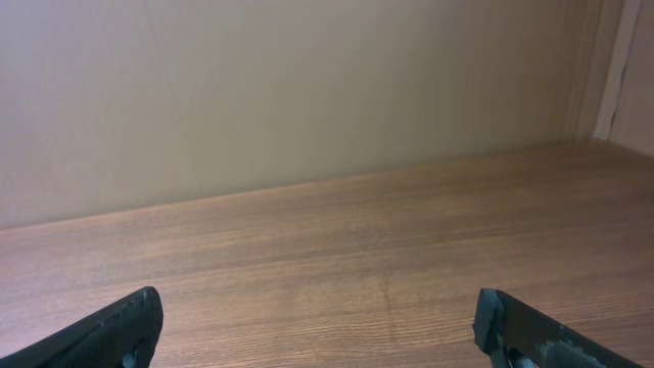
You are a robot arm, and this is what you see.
ok so the surface at (265, 351) and the surface at (264, 80), which one is further away from the camera in this shot
The surface at (264, 80).
Looking at this photo, what's the depth of the surface at (134, 244)?
~518 millimetres.
Is the surface at (74, 209) farther from the camera than the surface at (463, 294), or is it the other way around?
The surface at (74, 209).
How much distance separates the camera from the surface at (439, 101)?
~602 millimetres.
Could you estimate how far the surface at (467, 27) is from the camera?
~551 millimetres.
Can you measure the surface at (439, 101) to the surface at (463, 294)?
~382 millimetres.
What distance is there between the surface at (467, 27) and the surface at (134, 244)?
~647 millimetres.
